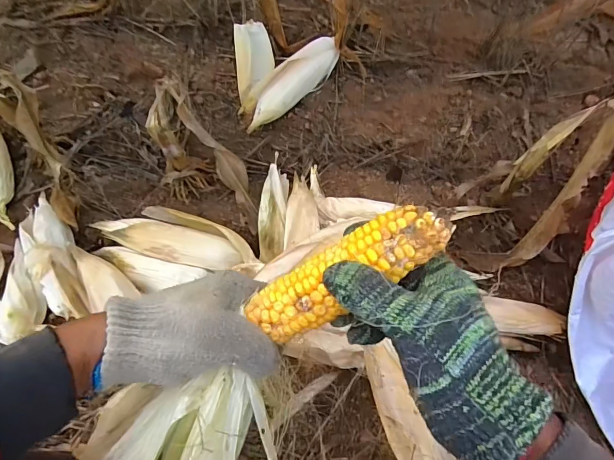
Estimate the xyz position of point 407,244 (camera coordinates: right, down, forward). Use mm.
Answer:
(59, 9, 234)

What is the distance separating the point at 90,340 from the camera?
232 mm

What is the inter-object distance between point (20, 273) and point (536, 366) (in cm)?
88.9

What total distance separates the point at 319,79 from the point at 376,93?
13.0cm

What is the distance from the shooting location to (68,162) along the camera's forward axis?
80.0 centimetres

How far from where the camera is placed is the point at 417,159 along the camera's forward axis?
0.812 m

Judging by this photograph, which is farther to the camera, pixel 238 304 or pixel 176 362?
pixel 238 304

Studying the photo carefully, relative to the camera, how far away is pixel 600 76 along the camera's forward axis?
872 millimetres

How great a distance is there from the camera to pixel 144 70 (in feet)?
2.901

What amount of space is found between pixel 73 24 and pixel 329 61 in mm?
617

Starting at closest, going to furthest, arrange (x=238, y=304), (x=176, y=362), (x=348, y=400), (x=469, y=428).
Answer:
(x=469, y=428) < (x=176, y=362) < (x=238, y=304) < (x=348, y=400)

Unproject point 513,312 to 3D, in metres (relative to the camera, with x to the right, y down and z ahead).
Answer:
(0.349, 0.140, 0.676)

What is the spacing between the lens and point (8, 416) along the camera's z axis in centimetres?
21.3

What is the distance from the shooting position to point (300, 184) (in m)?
0.762

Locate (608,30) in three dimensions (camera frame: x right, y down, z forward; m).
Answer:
(0.729, -0.483, 0.970)

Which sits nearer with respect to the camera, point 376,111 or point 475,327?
point 475,327

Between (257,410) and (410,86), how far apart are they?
79.8 cm

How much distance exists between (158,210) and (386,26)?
68.2cm

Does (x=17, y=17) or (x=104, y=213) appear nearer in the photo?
(x=104, y=213)

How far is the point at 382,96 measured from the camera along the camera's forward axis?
873 mm

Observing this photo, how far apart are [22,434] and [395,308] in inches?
8.60

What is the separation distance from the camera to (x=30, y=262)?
659 mm

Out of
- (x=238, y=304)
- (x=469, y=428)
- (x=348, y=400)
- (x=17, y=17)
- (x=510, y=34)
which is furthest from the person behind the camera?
(x=17, y=17)
